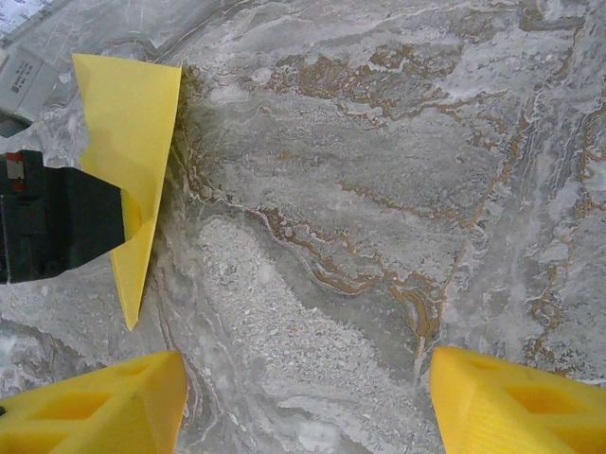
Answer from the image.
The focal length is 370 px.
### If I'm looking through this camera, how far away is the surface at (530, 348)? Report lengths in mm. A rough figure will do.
151

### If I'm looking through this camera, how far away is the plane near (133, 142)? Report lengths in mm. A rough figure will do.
286

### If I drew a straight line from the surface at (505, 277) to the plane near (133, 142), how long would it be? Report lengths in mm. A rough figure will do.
269

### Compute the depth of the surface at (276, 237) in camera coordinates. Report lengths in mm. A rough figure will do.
226

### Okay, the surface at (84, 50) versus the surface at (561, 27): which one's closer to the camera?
surface at (561, 27)

